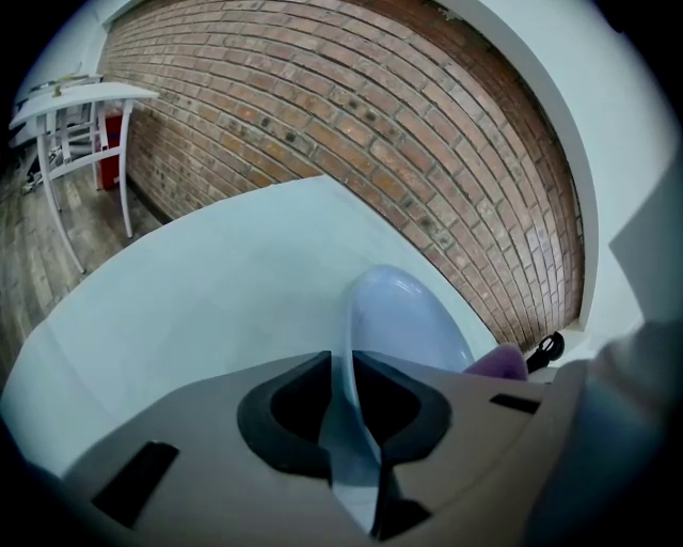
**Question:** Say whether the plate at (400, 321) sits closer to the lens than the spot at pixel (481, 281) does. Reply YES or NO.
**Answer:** YES

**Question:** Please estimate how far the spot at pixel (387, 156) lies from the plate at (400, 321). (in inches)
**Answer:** approximately 17 in

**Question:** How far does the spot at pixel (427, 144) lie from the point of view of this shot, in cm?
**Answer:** approximately 34 cm

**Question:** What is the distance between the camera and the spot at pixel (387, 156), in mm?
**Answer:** approximately 387 mm

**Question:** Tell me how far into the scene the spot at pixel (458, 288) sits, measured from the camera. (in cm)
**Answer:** approximately 59 cm

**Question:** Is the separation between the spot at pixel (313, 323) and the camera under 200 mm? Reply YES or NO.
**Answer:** YES

